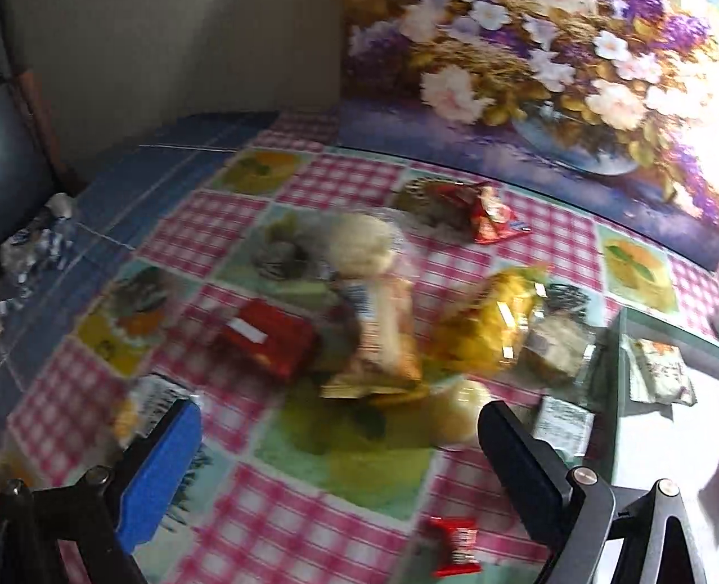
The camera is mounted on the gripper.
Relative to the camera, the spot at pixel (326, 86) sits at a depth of 508 millimetres.
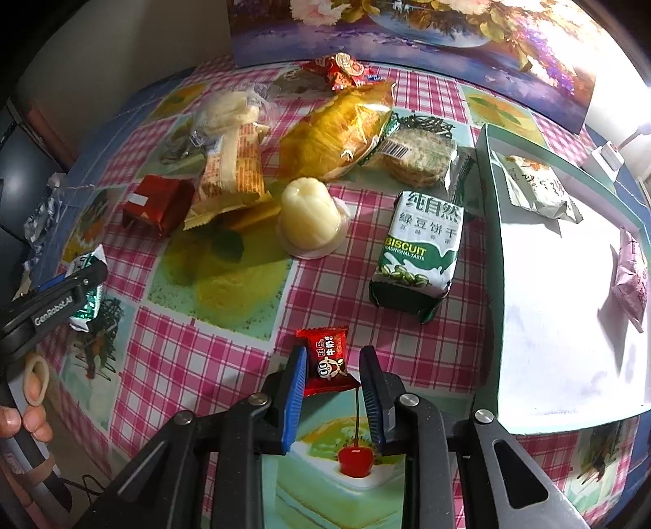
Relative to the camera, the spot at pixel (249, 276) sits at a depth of 157 millimetres.
